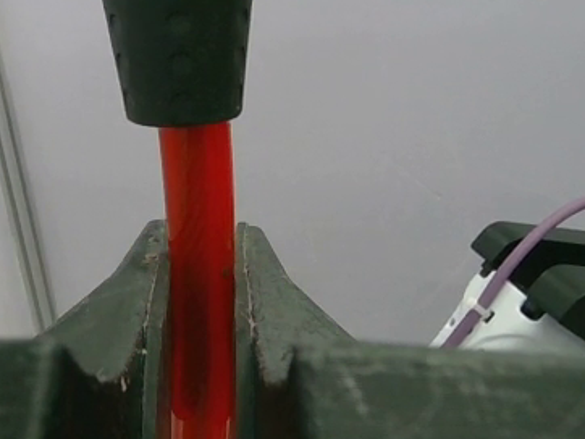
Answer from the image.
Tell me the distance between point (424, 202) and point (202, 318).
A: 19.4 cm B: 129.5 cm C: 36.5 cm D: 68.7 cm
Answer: D
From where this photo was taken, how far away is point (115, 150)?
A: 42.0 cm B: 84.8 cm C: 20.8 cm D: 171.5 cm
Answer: B
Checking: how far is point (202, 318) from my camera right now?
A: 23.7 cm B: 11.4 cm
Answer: B
